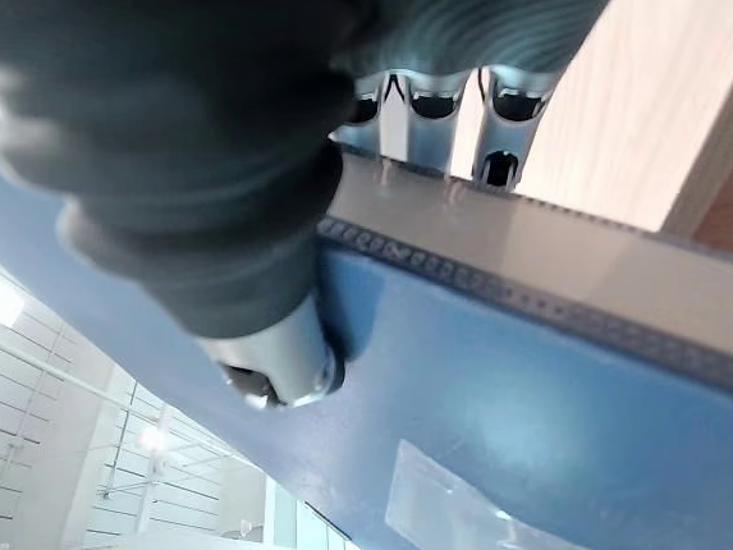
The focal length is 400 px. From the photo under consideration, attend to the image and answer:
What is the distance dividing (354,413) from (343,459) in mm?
48

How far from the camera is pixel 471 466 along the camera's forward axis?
0.114 m

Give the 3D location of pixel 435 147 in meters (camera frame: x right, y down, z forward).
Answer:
(0.024, -0.044, 0.146)

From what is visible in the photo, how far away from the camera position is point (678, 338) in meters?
0.070

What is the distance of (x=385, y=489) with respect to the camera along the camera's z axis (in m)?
0.164

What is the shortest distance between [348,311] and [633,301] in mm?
55

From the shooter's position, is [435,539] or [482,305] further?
[435,539]

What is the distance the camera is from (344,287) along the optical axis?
0.290 feet

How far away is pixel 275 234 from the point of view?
0.209ft

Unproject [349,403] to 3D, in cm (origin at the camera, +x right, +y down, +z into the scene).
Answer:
(-0.5, 4.1, 12.6)

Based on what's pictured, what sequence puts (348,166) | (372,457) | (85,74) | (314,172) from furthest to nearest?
(372,457), (348,166), (314,172), (85,74)

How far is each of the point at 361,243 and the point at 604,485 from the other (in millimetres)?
77

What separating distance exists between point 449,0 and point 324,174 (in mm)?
36

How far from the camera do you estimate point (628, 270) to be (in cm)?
8.0

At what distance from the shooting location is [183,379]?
8.06 inches

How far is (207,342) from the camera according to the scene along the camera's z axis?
0.267ft

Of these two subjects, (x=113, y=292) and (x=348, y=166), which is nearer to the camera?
(x=348, y=166)

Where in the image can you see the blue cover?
(528, 413)
